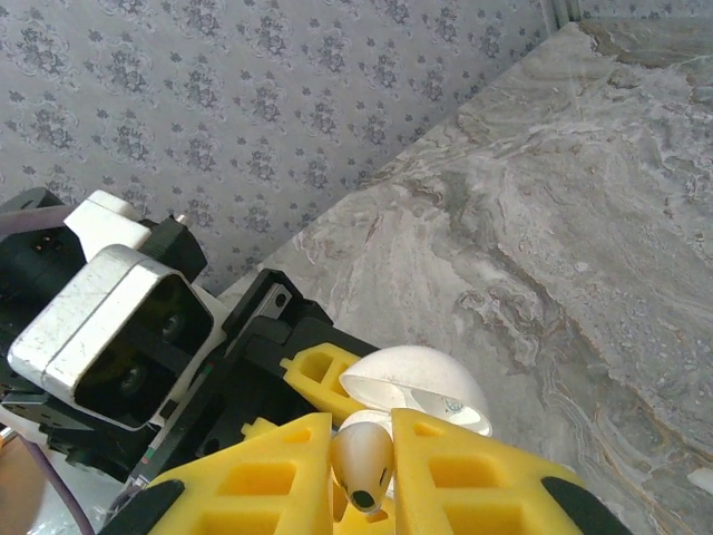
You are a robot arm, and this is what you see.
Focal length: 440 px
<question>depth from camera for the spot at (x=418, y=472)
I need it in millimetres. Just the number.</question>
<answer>66</answer>
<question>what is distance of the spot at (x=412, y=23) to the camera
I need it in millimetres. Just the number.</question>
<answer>629</answer>
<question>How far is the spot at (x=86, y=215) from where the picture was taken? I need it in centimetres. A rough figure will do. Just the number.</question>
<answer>14</answer>
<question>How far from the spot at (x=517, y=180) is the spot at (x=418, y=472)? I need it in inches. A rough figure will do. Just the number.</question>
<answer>19</answer>
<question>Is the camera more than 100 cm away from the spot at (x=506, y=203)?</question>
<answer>No</answer>
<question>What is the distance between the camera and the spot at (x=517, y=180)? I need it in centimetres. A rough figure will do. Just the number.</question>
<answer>49</answer>
